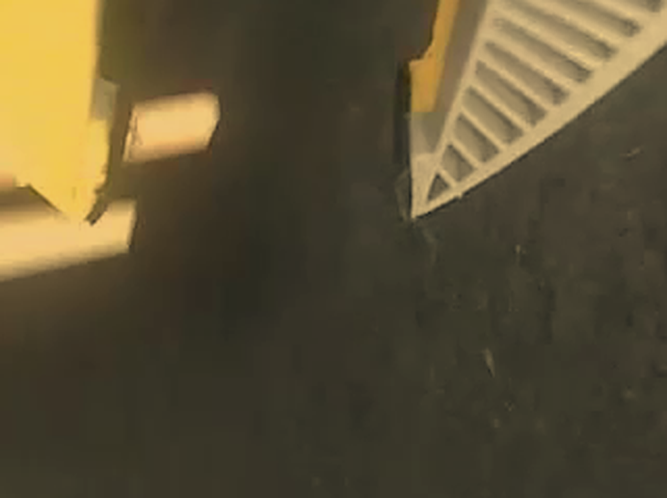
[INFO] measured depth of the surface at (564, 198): 0.168 m
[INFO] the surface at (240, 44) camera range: 0.168 m
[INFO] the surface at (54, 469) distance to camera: 0.158 m
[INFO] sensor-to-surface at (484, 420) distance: 0.162 m
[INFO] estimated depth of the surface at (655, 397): 0.164 m
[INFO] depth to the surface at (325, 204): 0.166 m
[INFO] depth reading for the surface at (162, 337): 0.162 m
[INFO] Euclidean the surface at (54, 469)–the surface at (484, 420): 0.075 m
